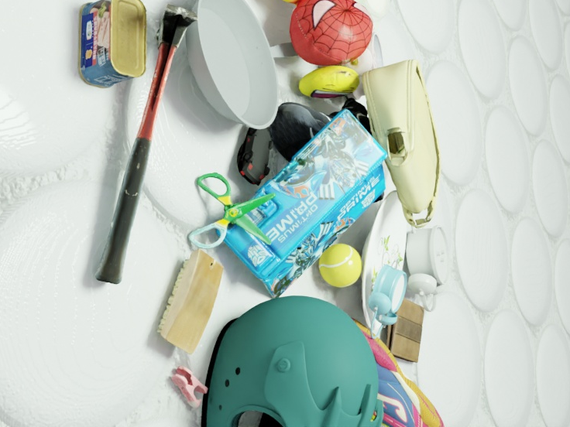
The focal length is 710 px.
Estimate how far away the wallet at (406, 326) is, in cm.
122.6
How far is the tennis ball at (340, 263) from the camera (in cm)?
107.7
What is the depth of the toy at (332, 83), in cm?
109.4
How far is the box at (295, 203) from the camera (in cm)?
96.5
